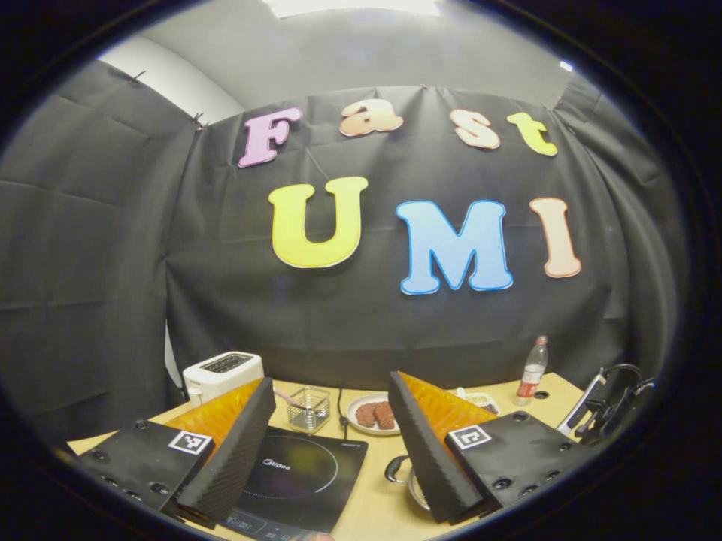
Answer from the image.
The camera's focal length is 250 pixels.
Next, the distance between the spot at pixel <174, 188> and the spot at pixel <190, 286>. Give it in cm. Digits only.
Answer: 55.9
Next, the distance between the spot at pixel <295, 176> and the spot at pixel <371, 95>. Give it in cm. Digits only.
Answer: 61.7
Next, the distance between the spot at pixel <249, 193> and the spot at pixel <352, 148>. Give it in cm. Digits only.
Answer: 45.1
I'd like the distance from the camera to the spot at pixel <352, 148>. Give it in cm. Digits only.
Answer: 81.0
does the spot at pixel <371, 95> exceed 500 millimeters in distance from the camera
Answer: yes
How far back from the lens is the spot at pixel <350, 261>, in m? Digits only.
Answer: 0.762
